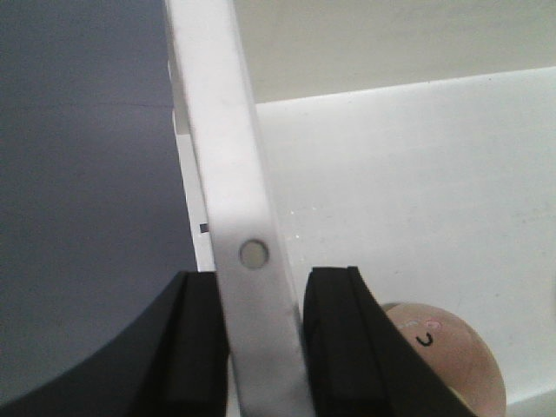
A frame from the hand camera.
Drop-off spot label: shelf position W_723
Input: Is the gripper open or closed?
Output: The gripper is partly open, with a finger on each side of the rim.
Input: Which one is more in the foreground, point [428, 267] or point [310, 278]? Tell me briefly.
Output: Should be point [310, 278].
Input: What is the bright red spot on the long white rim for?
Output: The spot is greyish, not red.
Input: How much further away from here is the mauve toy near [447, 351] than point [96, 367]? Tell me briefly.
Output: by 186mm
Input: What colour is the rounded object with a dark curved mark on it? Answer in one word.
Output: Pink
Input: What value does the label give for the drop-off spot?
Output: The label gives the value W_723.
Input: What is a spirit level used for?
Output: A spirit level is used to check whether a surface is level or upright.
